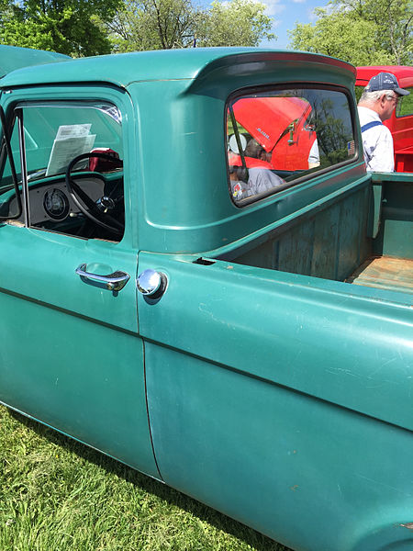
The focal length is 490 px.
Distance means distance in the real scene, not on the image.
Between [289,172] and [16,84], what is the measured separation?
1.28m

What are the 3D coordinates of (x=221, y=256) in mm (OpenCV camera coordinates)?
(51, -63, 1633)

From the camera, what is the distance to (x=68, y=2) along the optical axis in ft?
58.9

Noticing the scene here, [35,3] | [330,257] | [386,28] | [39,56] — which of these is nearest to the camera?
[330,257]

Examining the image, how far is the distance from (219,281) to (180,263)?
170 millimetres

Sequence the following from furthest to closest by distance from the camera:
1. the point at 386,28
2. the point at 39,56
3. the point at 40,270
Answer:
the point at 386,28 > the point at 39,56 > the point at 40,270

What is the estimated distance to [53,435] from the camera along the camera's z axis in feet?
8.40

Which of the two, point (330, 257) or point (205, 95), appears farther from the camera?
point (330, 257)

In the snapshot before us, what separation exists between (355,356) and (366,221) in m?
2.21

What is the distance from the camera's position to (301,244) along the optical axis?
89.4 inches

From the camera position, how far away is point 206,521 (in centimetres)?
206

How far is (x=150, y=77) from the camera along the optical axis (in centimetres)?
156

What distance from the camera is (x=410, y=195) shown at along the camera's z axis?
3125 mm

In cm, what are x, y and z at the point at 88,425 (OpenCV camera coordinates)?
(-45, 57, 185)

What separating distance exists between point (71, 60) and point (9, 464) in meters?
1.89

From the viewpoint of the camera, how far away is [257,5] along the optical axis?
2147 inches

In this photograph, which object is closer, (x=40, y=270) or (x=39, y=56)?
(x=40, y=270)

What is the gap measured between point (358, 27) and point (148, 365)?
3168 cm

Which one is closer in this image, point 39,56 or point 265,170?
point 265,170

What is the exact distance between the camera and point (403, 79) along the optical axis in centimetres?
977

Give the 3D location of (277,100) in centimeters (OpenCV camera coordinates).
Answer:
(32, -79, 221)

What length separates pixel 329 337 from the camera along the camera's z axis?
1.19 meters

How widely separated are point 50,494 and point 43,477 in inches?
4.2
